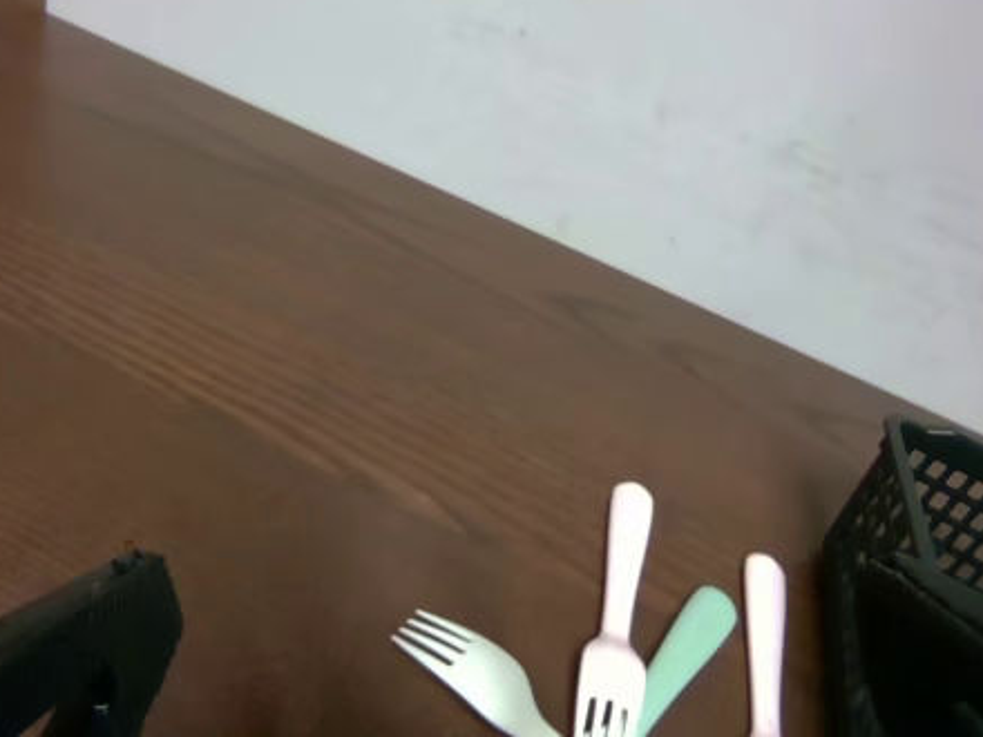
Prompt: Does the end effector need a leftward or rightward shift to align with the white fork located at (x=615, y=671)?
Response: Aligning the TCP with the white fork located at (x=615, y=671) requires a shift to the right.

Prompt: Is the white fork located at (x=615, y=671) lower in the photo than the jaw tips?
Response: Yes.

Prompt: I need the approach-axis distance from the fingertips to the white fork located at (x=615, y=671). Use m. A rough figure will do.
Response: Measured along the approach axis, the fingertips are short of the white fork located at (x=615, y=671) by 0.14 m.

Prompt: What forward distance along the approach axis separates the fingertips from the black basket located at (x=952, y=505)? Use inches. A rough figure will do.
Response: Projected onto the approach axis, the distance from the fingertips to the black basket located at (x=952, y=505) comes to 9 in.

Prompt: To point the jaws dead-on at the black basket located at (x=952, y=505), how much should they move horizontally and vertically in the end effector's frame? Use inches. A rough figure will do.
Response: The alignment correction needed for the black basket located at (x=952, y=505) in the gripper's own frame is 9 in right and 7 in down.

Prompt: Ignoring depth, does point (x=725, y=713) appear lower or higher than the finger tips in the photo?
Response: Point (x=725, y=713) is lower in the photo.

